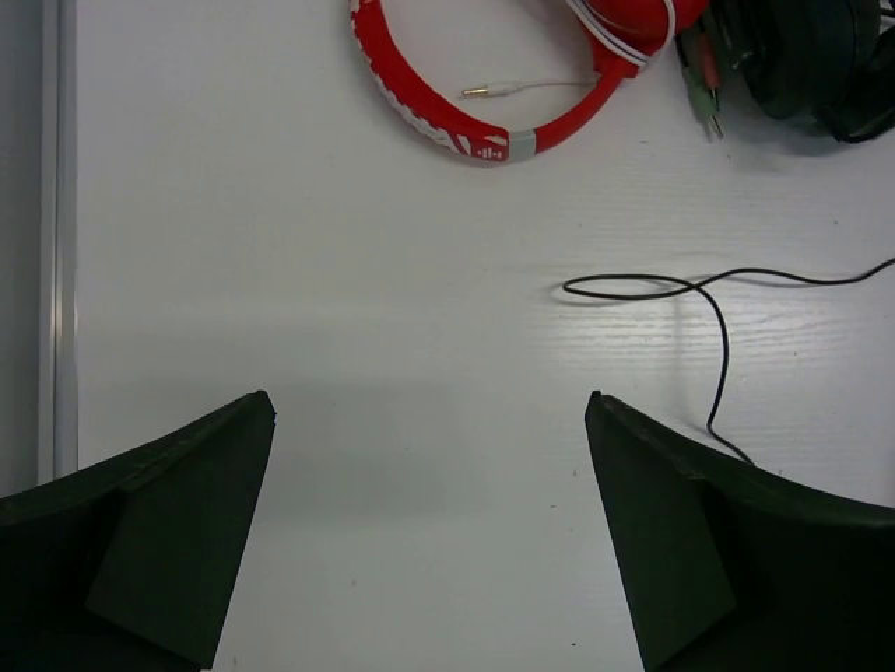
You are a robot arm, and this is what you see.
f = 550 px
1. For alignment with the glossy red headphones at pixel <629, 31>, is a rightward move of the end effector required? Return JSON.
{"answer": true}
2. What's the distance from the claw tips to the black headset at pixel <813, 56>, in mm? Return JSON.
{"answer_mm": 260}
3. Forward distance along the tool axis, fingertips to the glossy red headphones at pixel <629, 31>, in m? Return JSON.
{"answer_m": 0.227}
